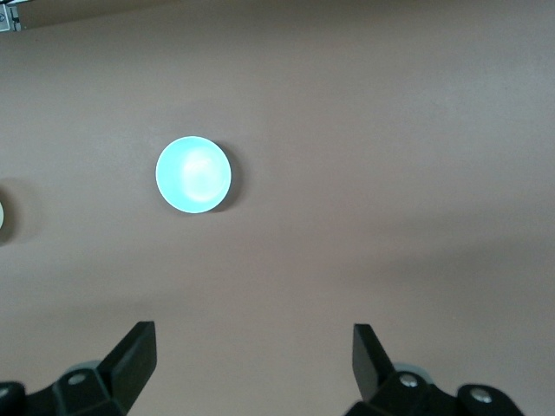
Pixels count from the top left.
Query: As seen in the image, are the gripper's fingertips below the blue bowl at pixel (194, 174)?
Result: yes
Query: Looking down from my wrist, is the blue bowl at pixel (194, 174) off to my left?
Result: yes
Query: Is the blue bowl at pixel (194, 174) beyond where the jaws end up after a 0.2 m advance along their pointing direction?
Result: yes
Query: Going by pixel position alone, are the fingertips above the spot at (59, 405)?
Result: yes
